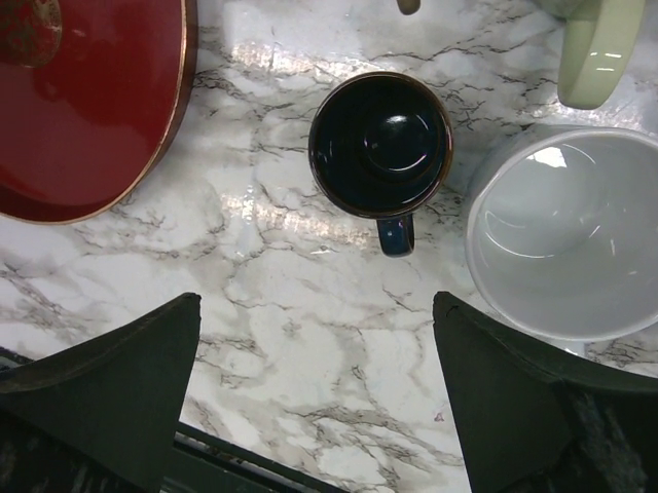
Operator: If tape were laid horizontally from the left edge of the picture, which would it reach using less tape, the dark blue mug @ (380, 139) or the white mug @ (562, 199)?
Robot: the dark blue mug
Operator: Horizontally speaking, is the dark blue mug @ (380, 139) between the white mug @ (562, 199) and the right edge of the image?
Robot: no
